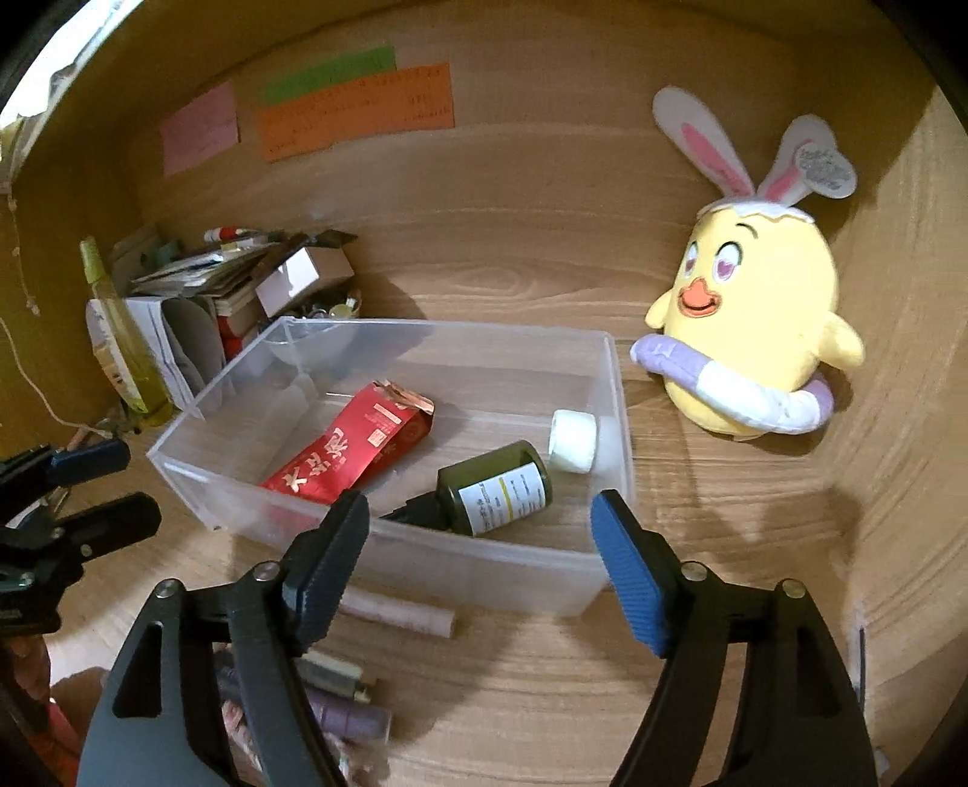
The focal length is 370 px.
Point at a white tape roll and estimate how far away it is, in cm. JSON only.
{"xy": [573, 441], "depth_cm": 21.2}
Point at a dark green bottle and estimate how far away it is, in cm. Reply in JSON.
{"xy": [482, 493], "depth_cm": 18.3}
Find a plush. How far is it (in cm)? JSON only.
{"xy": [748, 318], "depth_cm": 17.8}
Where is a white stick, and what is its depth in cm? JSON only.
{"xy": [425, 619], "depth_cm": 15.6}
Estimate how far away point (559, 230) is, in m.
0.304
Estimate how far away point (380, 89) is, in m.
0.237
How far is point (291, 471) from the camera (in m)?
0.234
